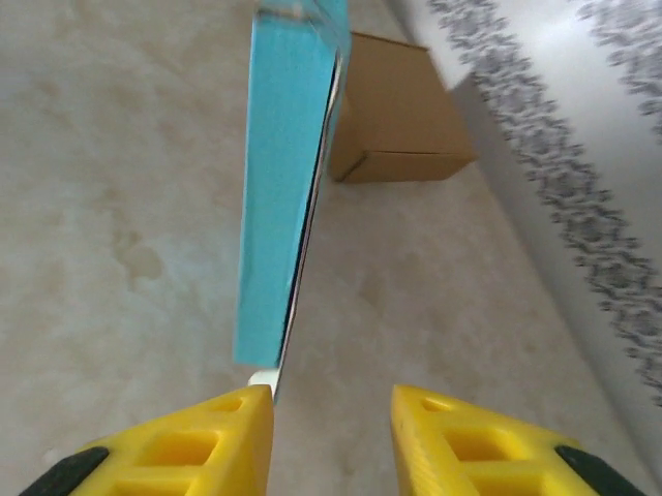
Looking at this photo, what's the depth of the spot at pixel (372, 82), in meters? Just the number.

0.406

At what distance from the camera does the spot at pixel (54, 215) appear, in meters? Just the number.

0.274

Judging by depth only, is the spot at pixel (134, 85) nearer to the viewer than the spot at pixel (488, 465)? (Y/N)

N

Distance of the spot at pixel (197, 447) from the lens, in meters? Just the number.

0.072

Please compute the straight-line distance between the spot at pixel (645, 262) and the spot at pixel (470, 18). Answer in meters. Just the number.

0.361

